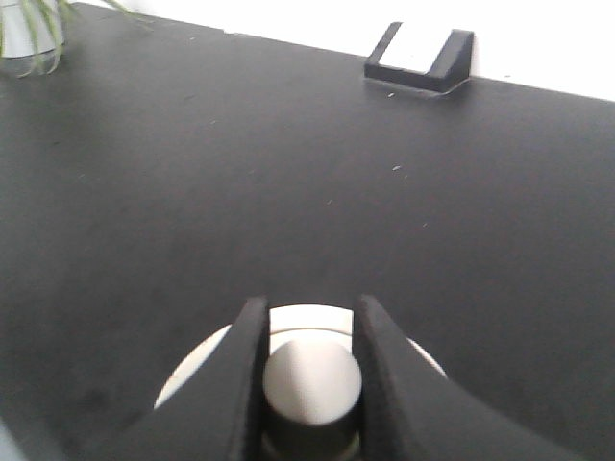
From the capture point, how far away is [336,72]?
2.719ft

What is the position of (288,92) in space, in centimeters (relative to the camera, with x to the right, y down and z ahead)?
(-3.0, -20.1, 77.3)

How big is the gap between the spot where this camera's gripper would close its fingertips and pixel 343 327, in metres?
0.02

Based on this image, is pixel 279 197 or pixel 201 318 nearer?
pixel 201 318

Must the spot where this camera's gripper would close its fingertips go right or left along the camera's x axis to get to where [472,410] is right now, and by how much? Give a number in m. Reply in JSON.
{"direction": "right", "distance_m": 0.025}

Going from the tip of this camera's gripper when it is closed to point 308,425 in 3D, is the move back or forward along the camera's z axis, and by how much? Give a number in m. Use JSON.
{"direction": "back", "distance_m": 0.025}

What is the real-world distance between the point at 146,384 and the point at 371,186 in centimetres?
30.7

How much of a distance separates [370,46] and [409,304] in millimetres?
616

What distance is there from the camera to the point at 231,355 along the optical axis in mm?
89

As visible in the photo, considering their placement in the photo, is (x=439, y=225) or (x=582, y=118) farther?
(x=582, y=118)

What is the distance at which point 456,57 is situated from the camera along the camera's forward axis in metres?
0.71

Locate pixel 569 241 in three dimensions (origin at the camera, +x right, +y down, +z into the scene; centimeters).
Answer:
(23.8, 2.3, 43.4)

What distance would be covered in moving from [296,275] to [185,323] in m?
0.10

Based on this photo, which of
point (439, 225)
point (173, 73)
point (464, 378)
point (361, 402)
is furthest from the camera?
point (173, 73)

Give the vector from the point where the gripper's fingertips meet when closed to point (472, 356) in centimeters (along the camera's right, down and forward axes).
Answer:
(11.9, 7.2, 22.4)

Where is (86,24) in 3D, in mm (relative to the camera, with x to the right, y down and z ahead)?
(-584, -510, 1269)

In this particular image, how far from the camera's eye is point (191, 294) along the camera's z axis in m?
0.42

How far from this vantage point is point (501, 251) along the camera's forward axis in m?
0.43

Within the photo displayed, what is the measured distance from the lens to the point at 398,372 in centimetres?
8.3

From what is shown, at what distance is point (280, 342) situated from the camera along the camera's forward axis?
13.1 cm

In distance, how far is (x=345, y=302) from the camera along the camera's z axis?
39.6cm

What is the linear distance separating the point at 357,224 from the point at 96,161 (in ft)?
1.23

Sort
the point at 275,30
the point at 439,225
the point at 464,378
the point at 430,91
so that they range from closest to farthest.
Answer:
1. the point at 464,378
2. the point at 439,225
3. the point at 430,91
4. the point at 275,30

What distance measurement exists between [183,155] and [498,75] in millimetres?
491

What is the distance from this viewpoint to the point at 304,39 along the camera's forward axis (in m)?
0.97

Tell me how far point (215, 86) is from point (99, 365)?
56.8 cm

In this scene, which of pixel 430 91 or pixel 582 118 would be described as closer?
pixel 582 118
